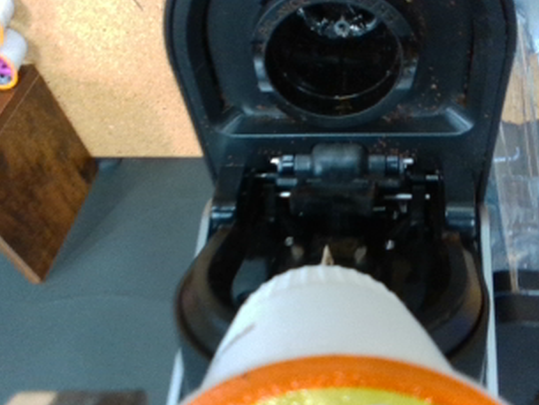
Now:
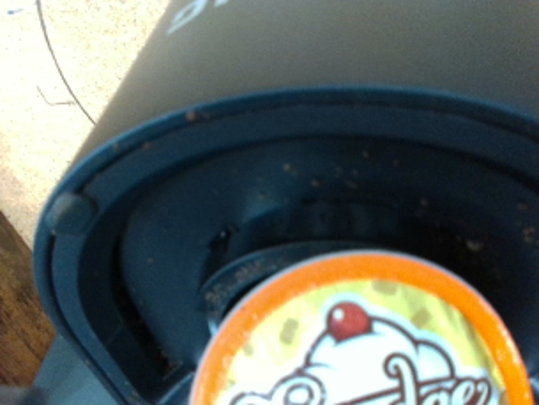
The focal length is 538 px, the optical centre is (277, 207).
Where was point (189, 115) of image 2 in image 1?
out of view
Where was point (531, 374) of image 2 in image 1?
[446, 105]
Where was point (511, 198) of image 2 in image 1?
out of view
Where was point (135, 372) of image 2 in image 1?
[207, 100]
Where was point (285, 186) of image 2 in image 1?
out of view
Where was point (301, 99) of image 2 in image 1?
out of view
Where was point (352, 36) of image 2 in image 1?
out of view
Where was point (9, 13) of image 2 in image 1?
out of view
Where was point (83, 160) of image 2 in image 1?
out of view
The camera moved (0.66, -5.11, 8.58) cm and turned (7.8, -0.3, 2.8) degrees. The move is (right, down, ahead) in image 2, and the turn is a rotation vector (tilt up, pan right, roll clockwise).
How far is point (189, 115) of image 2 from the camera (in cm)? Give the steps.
Same point in image 1: out of view, so can't triangulate
Depth by eye ≈ 7.3 cm
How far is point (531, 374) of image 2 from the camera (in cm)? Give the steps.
Same point in image 1: (446, 105)
Lens distortion: small
With the camera's turn undone = (446, 105) rotated by (-7.8, 0.3, -2.8) degrees = (443, 171)
Parallax in y = 171 − 374 = -203 px
Pixels from centre = 171 − 207 = -36 px
Depth = (focal length × move down − pixels from centre × move ahead) / parallax = (538 × (-5.11) − (-36) × 8.58) / (-203) = (-2749.18 − (-308.88)) / (-203) = -2440.3 / (-203) = 12.0 cm
